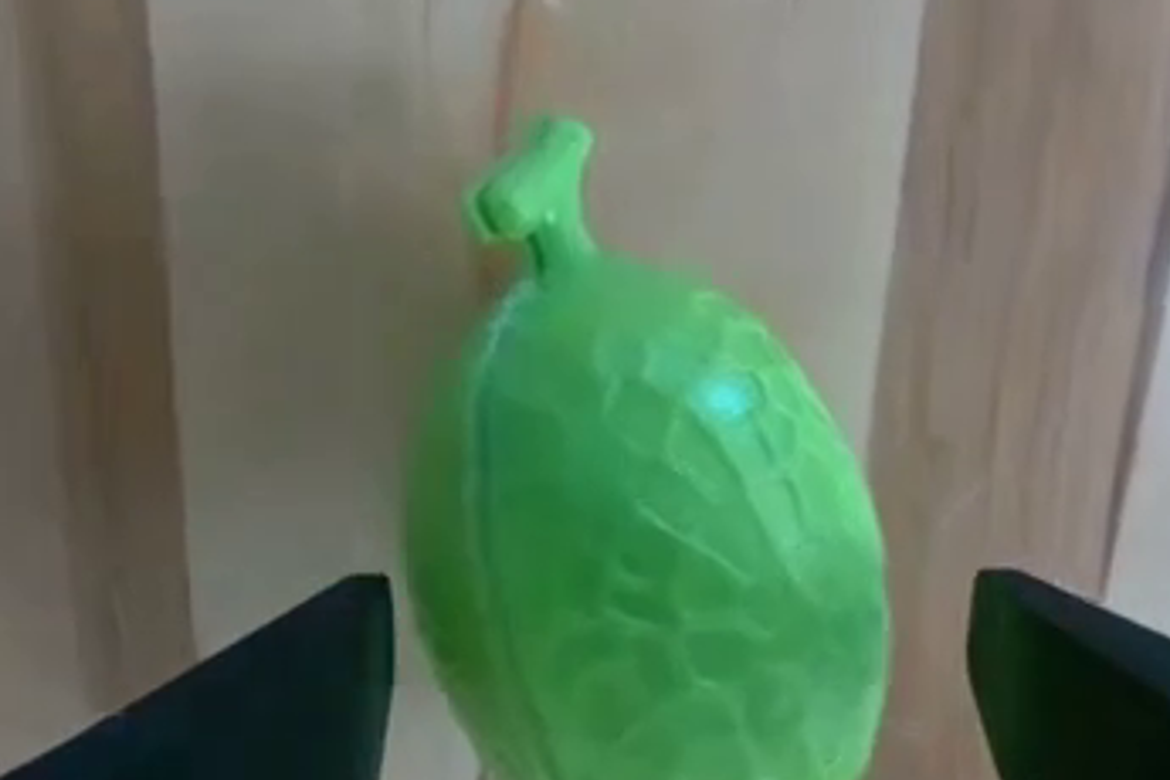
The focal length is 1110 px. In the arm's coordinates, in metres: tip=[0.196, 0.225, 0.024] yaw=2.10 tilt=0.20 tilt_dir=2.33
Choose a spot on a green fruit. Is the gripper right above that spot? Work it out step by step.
Green fruit: at (642, 523)
Spot straight below the gripper: (688, 618)
Gap right in the image ≈ -0.008 m
Gap up in the image ≈ 0.014 m
Image right, in the arm's axes = (cos(yaw), sin(yaw)) = (cos(2.10), sin(2.10)) = (-0.505, 0.863)
Image up, in the arm's axes = (-sin(yaw), cos(yaw)) = (-0.863, -0.505)
Move = gap right * image right + gap up * image up = -0.008 * (-0.505, 0.863) + 0.014 * (-0.863, -0.505) = (-0.008, -0.014) m
Target = tip + move = (0.196, 0.225) + (-0.008, -0.014) = (0.188, 0.211) m
Distance to move = sqrt((-0.008)^2 + (-0.014)^2) = 0.016 m
Lined up (within 0.02 m)? 0.016 < 0.02, so yes
